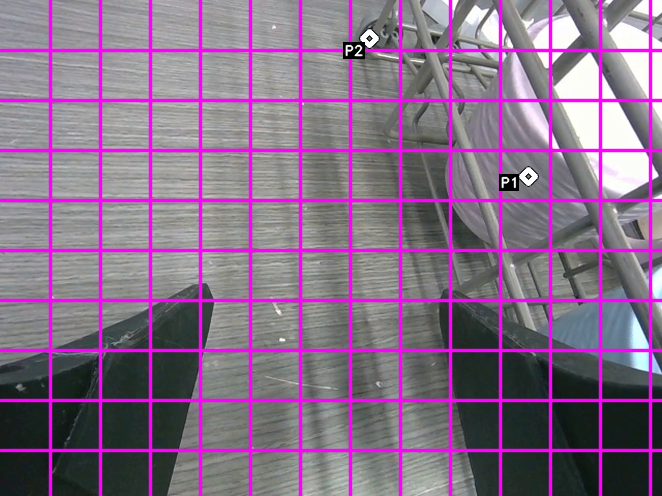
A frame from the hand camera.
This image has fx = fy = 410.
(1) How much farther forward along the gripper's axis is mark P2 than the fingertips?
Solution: 22.6 cm
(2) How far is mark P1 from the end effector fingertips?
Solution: 10.5 cm
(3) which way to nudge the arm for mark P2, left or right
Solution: right
